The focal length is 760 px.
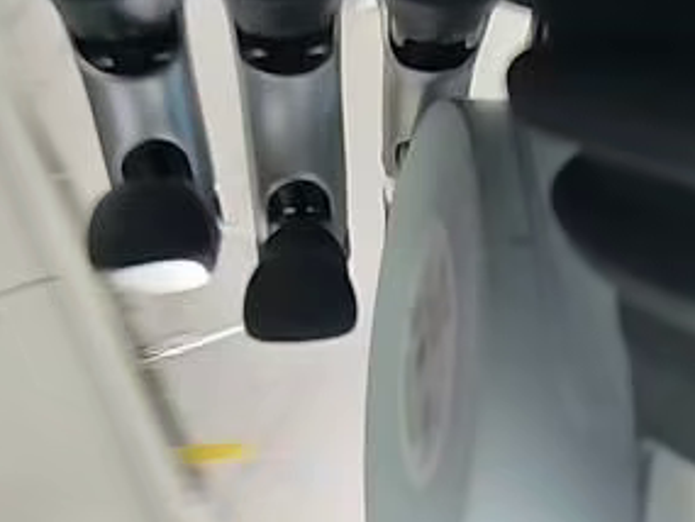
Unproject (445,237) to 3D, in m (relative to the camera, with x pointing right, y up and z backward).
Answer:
(0.012, 0.003, -0.097)

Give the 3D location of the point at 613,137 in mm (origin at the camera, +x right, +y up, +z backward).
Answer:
(20, 9, -57)

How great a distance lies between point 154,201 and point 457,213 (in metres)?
0.06

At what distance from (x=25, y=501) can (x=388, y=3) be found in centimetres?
111.7

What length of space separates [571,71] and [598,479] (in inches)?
1.71

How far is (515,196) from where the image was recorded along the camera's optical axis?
0.09 meters

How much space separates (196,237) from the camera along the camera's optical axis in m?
0.13

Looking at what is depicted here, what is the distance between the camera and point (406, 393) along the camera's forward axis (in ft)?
0.36

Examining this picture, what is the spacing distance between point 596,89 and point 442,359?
45mm

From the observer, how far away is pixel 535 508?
0.08m

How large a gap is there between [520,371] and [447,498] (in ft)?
0.06

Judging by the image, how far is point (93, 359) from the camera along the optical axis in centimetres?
109.4

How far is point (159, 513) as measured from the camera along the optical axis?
1.06 m

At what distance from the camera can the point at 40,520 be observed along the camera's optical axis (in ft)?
3.48

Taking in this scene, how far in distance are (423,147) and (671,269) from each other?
0.203ft

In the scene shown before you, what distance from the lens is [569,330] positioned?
81 millimetres

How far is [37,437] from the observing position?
42.88 inches

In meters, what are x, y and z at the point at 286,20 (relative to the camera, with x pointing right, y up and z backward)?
(-0.009, 0.035, -0.122)
